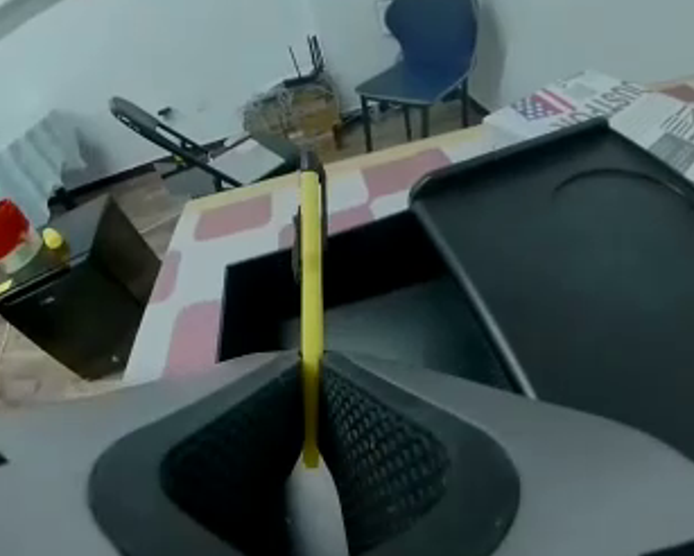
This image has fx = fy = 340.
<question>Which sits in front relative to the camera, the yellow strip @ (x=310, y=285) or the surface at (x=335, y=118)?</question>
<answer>the yellow strip @ (x=310, y=285)</answer>
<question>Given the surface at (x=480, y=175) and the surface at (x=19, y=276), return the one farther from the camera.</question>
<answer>the surface at (x=19, y=276)</answer>
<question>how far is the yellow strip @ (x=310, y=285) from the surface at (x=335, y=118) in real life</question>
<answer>190.4 centimeters</answer>
